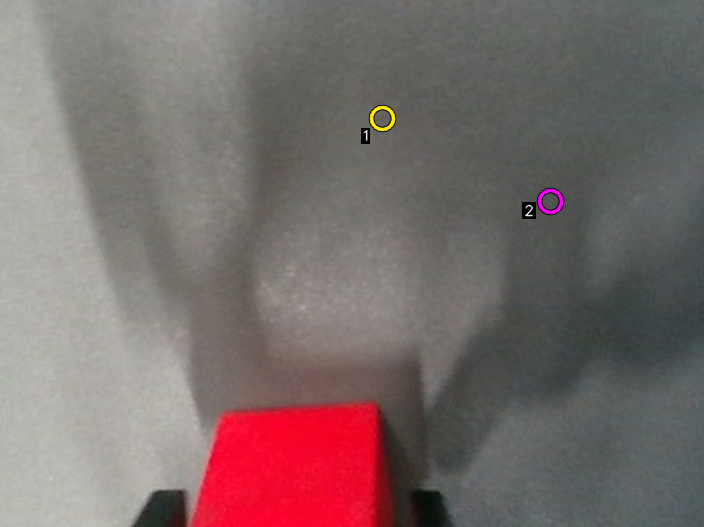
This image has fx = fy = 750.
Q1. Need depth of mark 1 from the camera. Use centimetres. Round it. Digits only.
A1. 13

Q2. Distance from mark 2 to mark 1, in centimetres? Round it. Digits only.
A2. 3

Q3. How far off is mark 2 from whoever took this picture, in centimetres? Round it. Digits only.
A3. 13

